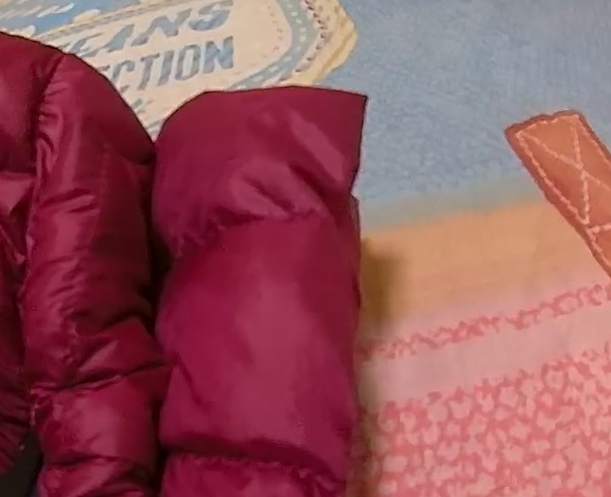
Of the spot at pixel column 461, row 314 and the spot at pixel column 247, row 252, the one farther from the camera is the spot at pixel column 461, row 314.
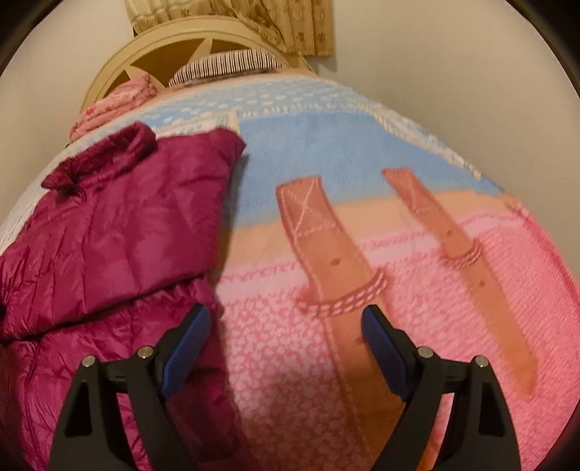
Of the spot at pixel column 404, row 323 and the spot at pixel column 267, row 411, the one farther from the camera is the spot at pixel column 404, row 323.
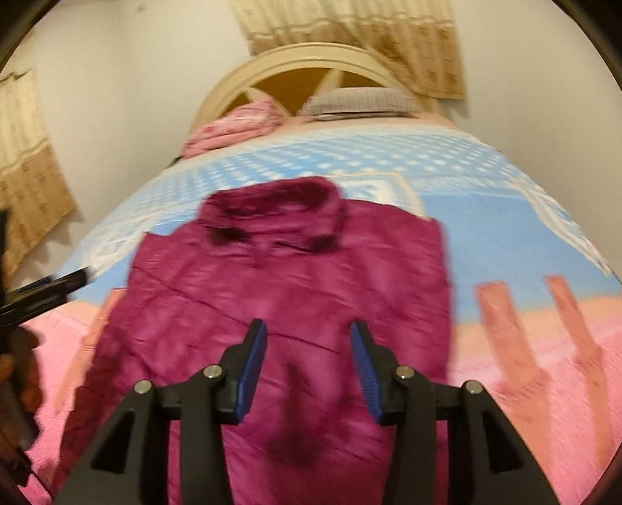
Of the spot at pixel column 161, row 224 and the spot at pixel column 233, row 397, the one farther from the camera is the spot at pixel column 161, row 224.
